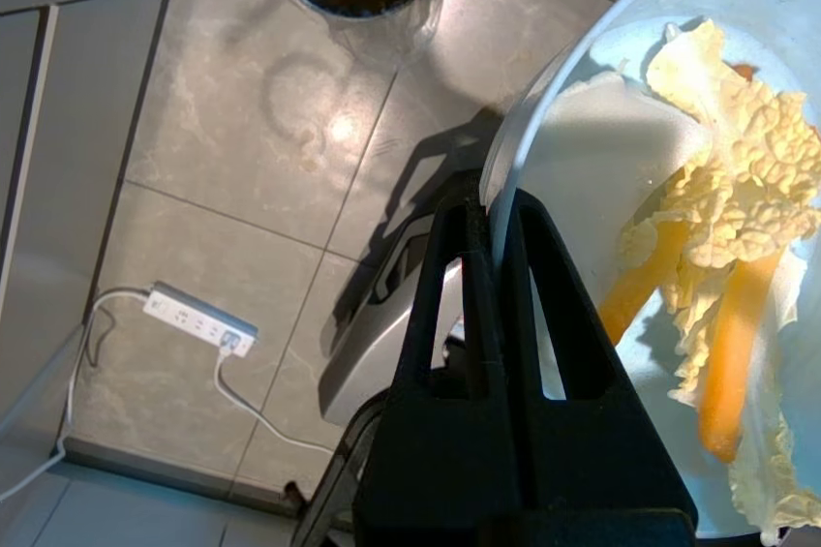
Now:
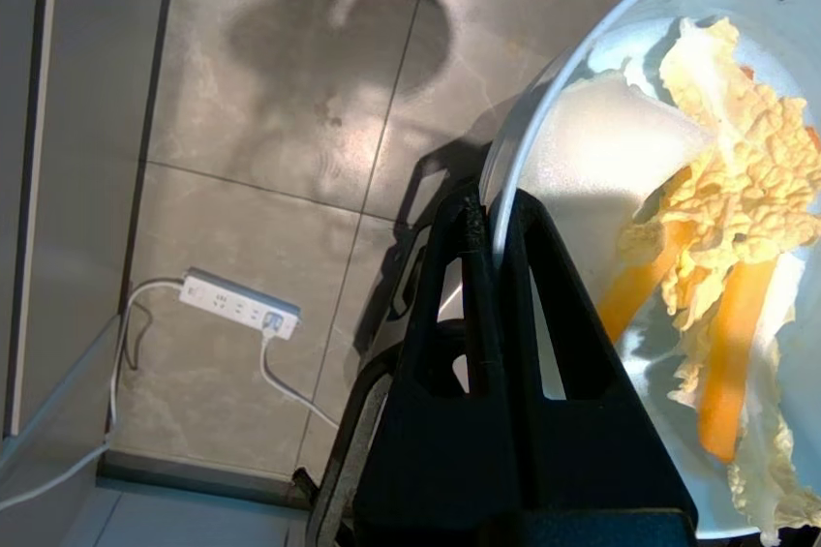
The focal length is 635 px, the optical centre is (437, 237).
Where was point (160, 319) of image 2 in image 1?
[122, 325]
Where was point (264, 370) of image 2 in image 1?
[218, 380]
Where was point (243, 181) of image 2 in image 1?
[214, 208]
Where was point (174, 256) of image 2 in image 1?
[142, 269]
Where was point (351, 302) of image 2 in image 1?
[307, 328]
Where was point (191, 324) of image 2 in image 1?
[152, 332]
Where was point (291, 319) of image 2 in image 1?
[248, 340]
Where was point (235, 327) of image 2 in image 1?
[194, 341]
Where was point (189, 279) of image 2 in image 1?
[154, 292]
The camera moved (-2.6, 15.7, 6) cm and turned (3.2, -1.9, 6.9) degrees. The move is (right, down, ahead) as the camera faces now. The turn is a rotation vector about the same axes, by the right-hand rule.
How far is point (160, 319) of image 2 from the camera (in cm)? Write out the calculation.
Match in image 1: (122, 325)
Lens distortion: small
Corrected for the turn = (122, 325) rotated by (-3.2, 1.9, -6.9) degrees = (159, 396)
Shift in y = 396 - 319 = 77 px
Pixels from centre = 396 - 237 = 159 px
Depth = (focal length · move down - pixels from centre · move ahead) / shift = (635 · 15.7 - 159 · 6) / 77 = (9969.5 - 954) / 77 = 9015.5 / 77 = 117.1 cm
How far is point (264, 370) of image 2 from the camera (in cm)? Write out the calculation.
Match in image 1: (218, 380)
Lens distortion: small
Corrected for the turn = (218, 380) rotated by (-3.2, 1.9, -6.9) degrees = (259, 440)
Shift in y = 440 - 370 = 70 px
Pixels from centre = 440 - 237 = 203 px
Depth = (focal length · move down - pixels from centre · move ahead) / shift = (635 · 15.7 - 203 · 6) / 70 = (9969.5 - 1218) / 70 = 8751.5 / 70 = 125.0 cm
